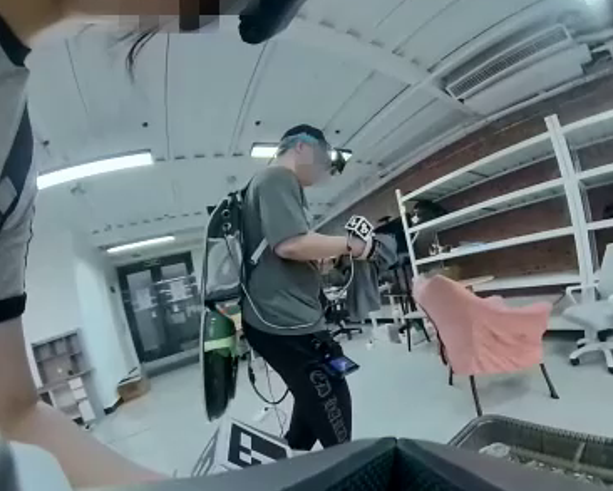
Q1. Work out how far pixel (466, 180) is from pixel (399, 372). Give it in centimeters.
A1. 210.3

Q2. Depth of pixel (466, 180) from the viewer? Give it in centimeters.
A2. 237.1

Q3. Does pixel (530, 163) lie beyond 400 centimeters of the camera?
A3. no

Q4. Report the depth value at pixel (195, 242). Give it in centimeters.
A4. 533.8

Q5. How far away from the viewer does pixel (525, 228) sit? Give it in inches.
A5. 77.4

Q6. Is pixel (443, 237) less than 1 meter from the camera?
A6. no

